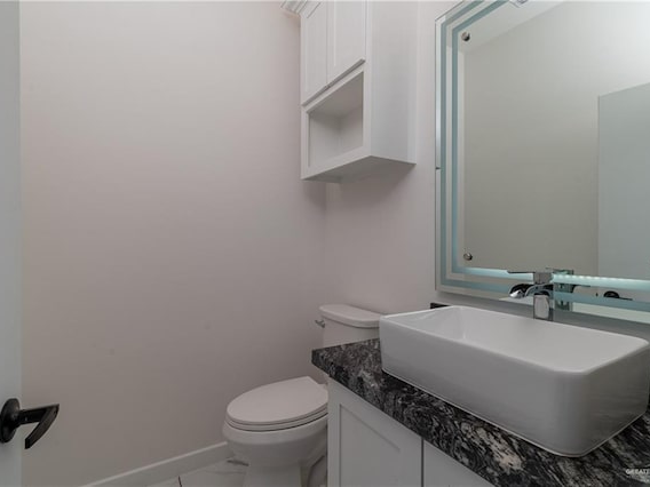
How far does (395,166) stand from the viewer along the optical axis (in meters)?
1.37

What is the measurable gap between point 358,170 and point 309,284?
0.73 m

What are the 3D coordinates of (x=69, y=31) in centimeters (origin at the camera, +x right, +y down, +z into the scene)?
(-103, -86, 132)

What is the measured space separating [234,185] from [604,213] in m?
1.46

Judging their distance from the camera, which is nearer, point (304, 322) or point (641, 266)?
point (641, 266)

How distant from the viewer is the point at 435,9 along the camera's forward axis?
1218 millimetres

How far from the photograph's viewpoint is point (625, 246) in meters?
0.78

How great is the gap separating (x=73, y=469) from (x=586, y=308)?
75.7 inches

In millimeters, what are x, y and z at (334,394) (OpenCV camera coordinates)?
(26, 398, 857)

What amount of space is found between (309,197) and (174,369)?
3.65ft

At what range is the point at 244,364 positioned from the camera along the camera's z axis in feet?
5.55

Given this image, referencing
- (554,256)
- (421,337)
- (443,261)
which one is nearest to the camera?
(421,337)

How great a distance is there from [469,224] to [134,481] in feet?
5.79

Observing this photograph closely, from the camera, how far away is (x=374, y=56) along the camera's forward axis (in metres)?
1.20

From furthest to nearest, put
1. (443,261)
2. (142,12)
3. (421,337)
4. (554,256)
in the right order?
(142,12) → (443,261) → (554,256) → (421,337)

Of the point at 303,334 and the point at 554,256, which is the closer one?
the point at 554,256

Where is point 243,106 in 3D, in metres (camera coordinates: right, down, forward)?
(-0.42, -0.71, 1.69)

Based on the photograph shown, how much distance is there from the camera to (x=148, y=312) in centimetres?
148

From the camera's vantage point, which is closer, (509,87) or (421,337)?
(421,337)

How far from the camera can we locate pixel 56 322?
131 centimetres

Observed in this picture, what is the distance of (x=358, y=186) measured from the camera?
1.62m

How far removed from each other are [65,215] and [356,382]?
133cm

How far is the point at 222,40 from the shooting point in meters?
1.63
